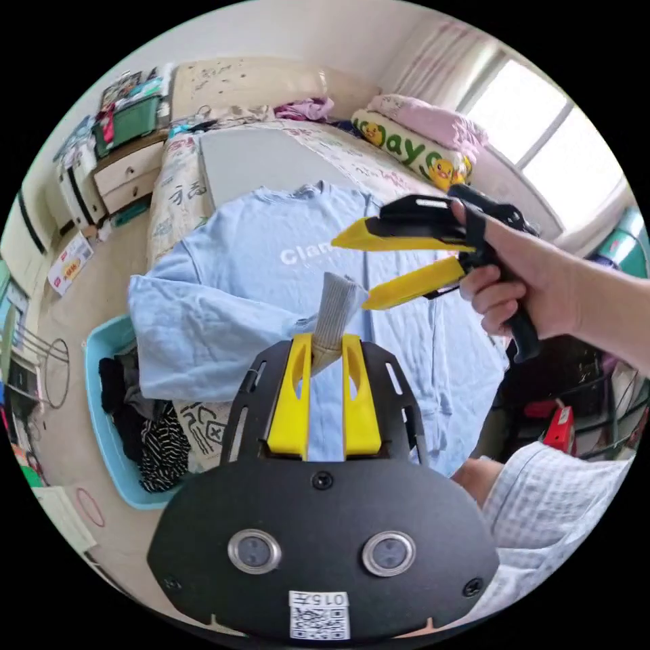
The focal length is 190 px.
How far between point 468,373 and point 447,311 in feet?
0.497

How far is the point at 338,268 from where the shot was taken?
0.383m

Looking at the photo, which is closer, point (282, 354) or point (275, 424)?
point (275, 424)

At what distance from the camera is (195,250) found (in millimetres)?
317

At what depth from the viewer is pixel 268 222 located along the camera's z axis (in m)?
0.390

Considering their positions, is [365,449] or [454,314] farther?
[454,314]

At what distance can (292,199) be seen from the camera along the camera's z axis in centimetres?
44.0

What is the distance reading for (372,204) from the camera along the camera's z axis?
53.2cm

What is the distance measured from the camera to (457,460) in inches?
11.40

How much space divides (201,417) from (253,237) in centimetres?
35.6

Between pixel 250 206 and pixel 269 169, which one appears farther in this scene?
pixel 269 169

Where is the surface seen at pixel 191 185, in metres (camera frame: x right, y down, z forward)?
(-0.447, -0.481, 0.417)

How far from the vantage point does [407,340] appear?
1.053 feet

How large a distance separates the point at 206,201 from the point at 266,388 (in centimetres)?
60.0

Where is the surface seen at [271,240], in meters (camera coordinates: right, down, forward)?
(-0.119, -0.193, 0.369)

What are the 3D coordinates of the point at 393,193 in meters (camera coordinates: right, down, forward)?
(0.295, -0.611, 0.682)

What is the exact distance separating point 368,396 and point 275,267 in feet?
1.071

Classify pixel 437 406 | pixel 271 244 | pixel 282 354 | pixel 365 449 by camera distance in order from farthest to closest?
pixel 271 244
pixel 437 406
pixel 282 354
pixel 365 449

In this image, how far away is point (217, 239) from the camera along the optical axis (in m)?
0.338

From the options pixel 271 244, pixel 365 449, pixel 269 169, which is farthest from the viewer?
pixel 269 169

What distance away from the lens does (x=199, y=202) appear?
1.299ft

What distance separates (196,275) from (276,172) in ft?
1.588

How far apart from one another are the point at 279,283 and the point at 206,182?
0.494 meters
